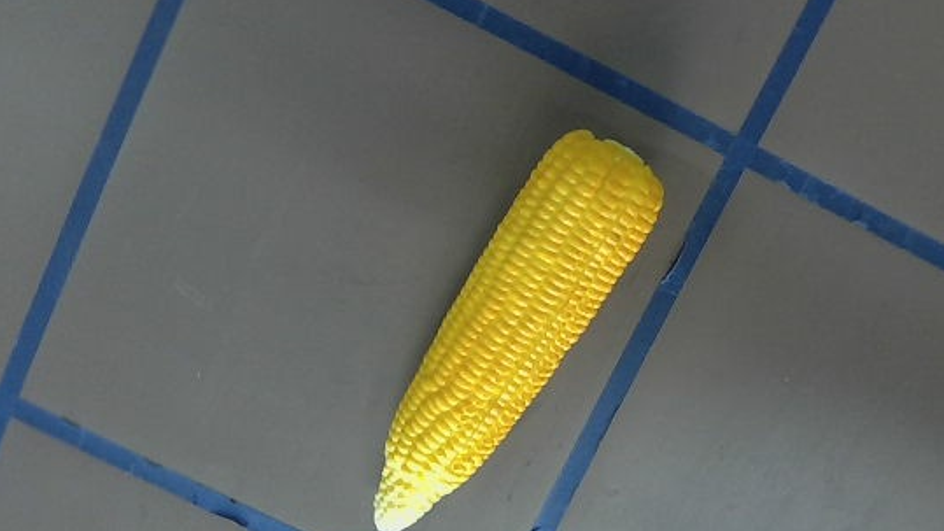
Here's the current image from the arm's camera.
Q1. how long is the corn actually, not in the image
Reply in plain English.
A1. My estimate is 0.183 m.

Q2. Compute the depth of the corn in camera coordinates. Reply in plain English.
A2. Somewhere near 0.297 m.

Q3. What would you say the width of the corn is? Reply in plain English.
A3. The corn: about 0.046 m.

